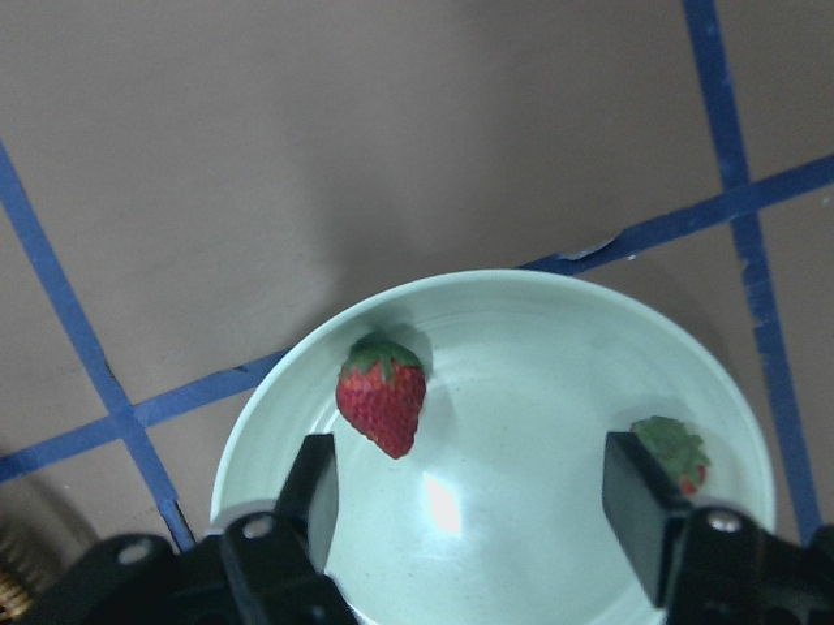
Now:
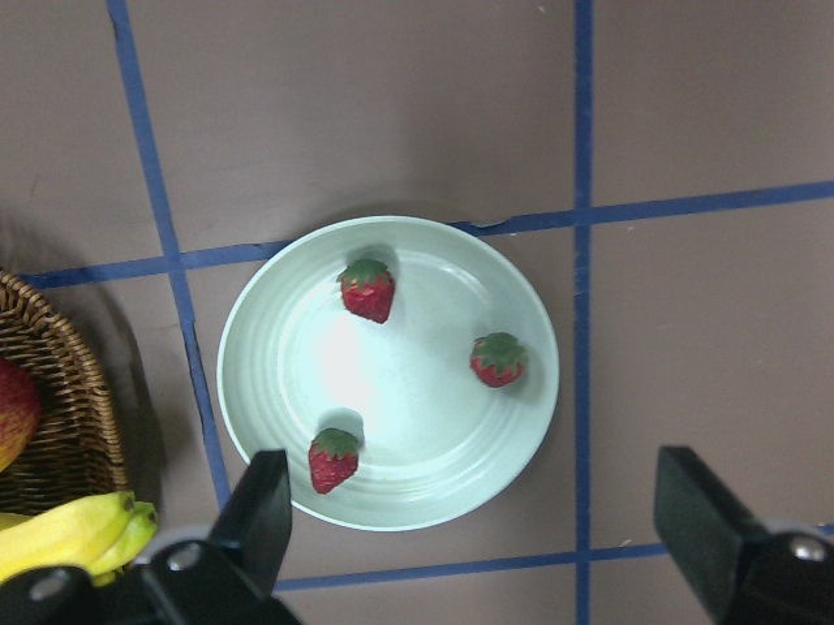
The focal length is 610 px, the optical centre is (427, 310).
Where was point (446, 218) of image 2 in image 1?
[515, 259]
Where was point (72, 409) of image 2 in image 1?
out of view
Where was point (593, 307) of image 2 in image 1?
[790, 342]
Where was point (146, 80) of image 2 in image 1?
[17, 163]
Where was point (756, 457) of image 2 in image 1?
out of view
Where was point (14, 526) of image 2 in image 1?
out of view
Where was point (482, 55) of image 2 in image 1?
out of view
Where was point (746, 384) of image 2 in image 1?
out of view
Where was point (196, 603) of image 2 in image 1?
on the gripper
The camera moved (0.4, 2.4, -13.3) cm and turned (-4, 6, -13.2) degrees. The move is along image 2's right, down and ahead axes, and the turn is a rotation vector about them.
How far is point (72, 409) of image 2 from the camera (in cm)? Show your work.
In image 1: out of view, so can't triangulate
Depth by eye: about 36.5 cm
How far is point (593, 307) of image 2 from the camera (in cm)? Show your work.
In image 1: (790, 342)
Lens distortion: small
Corrected for the turn = (790, 342) rotated by (4, -6, 13.2) degrees = (696, 369)
Parallax in x = 696 - 593 = 103 px
Pixels from centre = 696 - 427 = 269 px
Depth = (focal length * move right - pixels from centre * move ahead) / parallax = (610 * 0.4 - 269 * (-13.3)) / 103 = (244 - (-3577.7)) / 103 = 3821.7 / 103 = 37.1 cm
